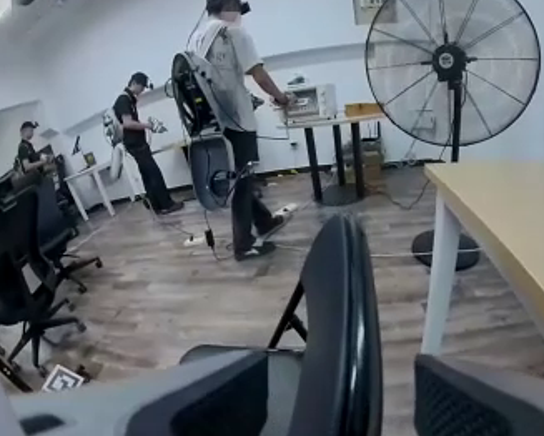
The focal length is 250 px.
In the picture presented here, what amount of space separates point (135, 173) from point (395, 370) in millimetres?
4380

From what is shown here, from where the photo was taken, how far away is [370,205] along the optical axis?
210.6 centimetres

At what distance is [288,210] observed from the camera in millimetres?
2319

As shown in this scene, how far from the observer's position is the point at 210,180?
1.544m

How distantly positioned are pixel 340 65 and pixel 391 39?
6.509 ft

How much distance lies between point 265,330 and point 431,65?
1493 millimetres

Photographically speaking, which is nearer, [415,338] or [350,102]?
[415,338]

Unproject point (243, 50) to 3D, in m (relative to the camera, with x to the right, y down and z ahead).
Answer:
(-0.195, -0.935, 1.319)

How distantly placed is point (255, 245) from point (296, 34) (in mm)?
2466

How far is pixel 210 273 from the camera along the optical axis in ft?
5.749

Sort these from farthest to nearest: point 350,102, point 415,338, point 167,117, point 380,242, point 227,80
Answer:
point 167,117 > point 350,102 > point 380,242 > point 227,80 > point 415,338

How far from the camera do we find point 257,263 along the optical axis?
1.719 m

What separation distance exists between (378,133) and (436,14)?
2.076 meters

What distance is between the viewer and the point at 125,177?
4.103 m

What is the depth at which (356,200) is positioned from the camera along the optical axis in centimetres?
223.8

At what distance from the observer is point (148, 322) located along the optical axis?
1446 mm

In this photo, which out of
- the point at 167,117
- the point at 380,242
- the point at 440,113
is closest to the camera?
the point at 440,113

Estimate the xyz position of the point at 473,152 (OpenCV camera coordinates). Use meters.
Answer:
(1.840, -0.672, 1.842)

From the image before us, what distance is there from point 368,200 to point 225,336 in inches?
66.70

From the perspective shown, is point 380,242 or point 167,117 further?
point 167,117

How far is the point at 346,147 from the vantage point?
2.873m

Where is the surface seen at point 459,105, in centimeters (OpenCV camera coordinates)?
(85.3, -56.4, 92.6)

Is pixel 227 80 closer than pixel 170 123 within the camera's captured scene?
Yes
